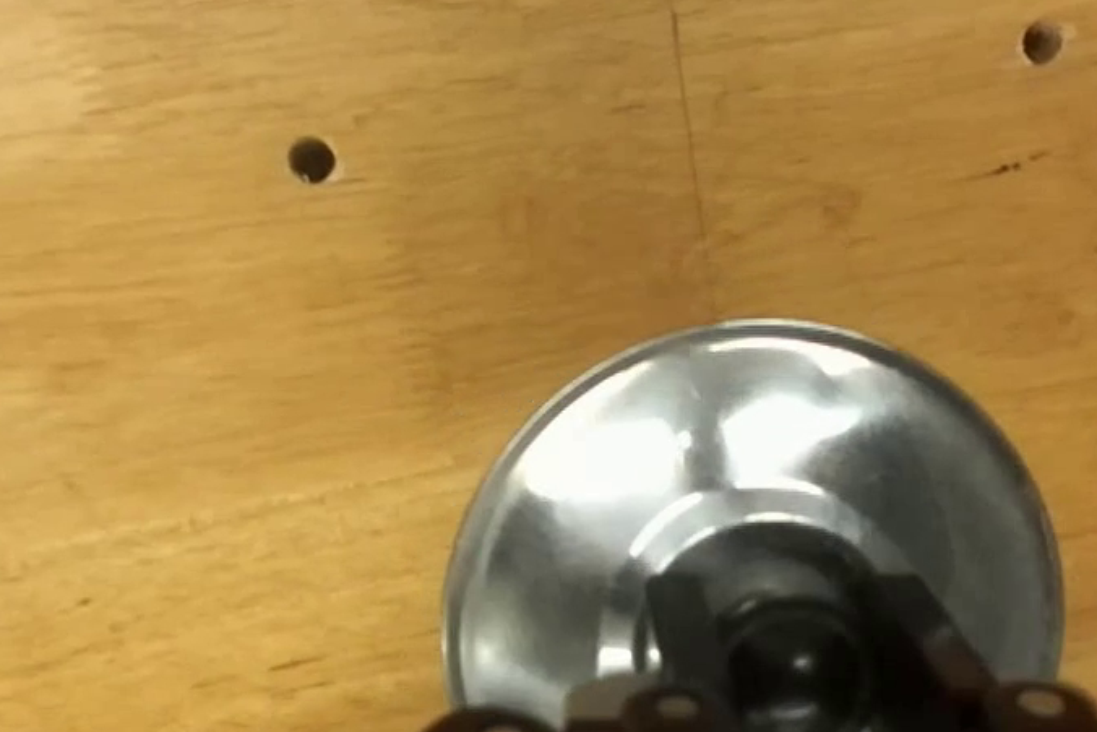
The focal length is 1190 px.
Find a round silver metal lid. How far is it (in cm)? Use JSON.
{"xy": [755, 424], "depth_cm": 17.1}
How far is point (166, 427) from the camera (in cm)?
25.4
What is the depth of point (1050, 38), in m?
0.253
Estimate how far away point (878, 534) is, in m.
0.173
